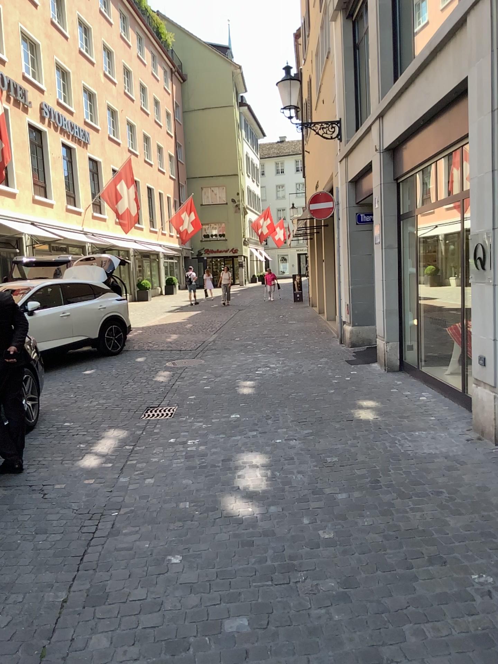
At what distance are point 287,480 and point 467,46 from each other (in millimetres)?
3786

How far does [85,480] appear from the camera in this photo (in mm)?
4352

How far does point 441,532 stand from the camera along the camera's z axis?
3.18 metres

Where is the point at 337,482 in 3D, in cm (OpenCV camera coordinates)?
(63, 111, 402)

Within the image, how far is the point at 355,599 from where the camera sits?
261cm

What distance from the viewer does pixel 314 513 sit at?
355cm

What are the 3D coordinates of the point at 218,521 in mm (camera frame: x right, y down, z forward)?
(-206, 1224, 3537)

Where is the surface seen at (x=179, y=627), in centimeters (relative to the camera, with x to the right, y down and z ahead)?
(-32, 135, 251)

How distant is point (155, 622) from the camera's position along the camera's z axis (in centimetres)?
256

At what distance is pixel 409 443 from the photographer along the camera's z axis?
4.71 meters

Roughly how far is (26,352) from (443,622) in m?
3.96

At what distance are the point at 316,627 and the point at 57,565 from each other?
153 centimetres

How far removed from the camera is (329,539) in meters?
3.19

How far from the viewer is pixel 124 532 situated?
11.4 feet

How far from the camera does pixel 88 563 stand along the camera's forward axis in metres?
3.12
